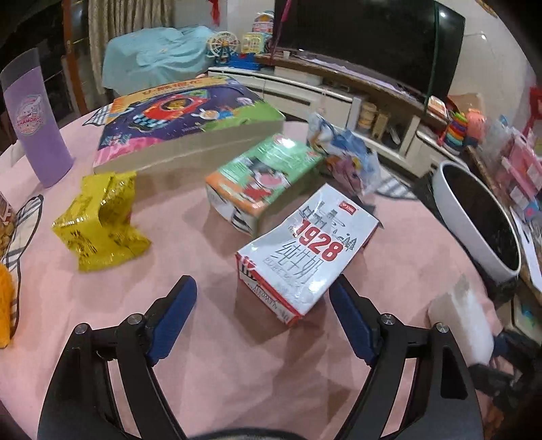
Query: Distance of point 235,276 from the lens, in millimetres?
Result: 126 mm.
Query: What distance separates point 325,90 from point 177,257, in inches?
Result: 49.7 in.
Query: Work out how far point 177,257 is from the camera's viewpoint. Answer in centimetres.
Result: 13.0 cm.
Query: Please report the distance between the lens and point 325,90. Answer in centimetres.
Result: 100.6 cm.
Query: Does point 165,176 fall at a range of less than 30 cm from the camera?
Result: Yes.
